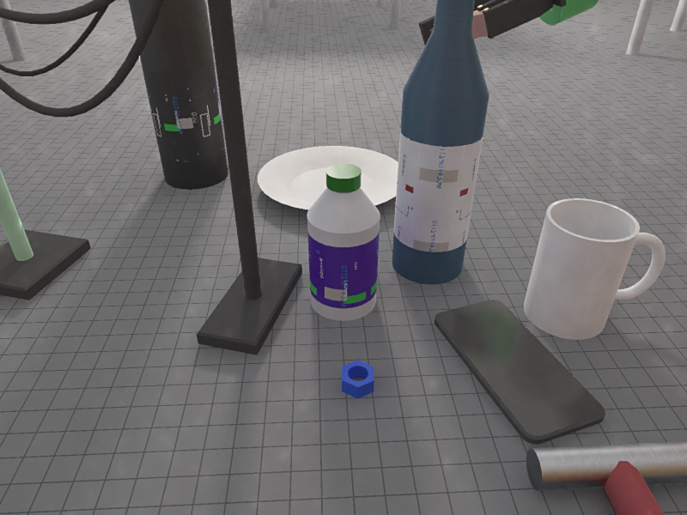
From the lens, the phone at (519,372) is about 43.8cm away.
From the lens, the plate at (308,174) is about 75.6cm away.
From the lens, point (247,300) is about 50.4cm away.
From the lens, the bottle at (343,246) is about 45.7cm away.
